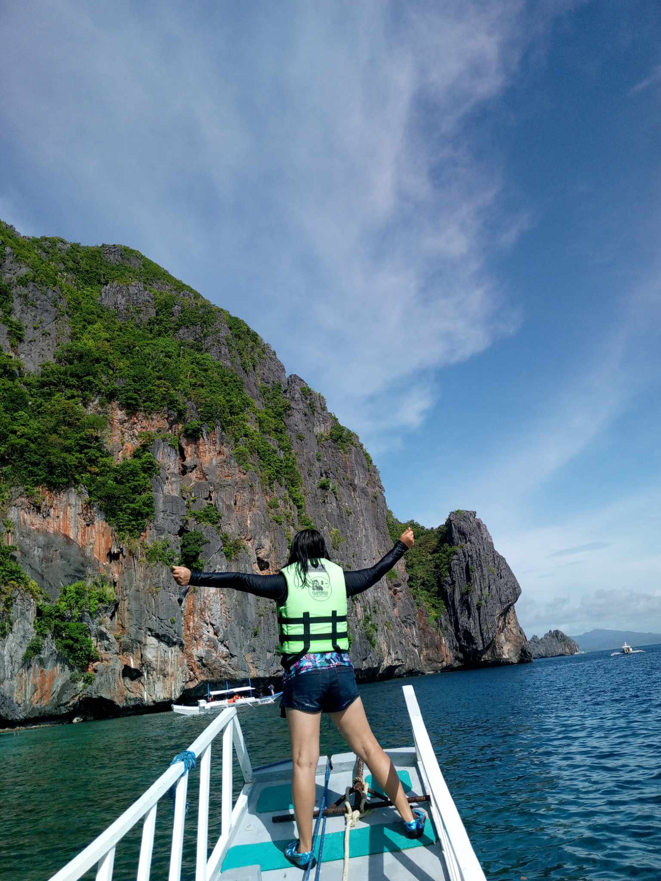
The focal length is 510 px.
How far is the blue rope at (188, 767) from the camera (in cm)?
295.7
